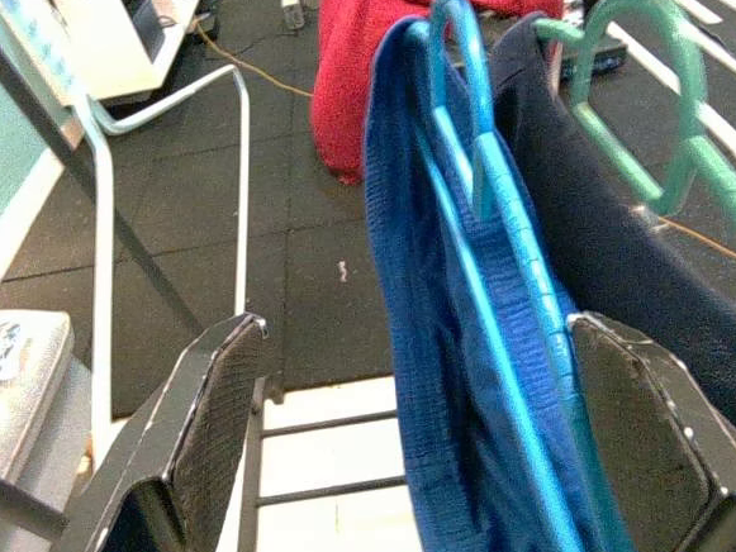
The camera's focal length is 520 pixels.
The camera depth at the point at (526,400) is 13.8 centimetres.
The camera sees the point at (694,500) at a depth of 6.7 centimetres.
From where the picture was taken, the point at (139,476) is about 6.6 centimetres away.
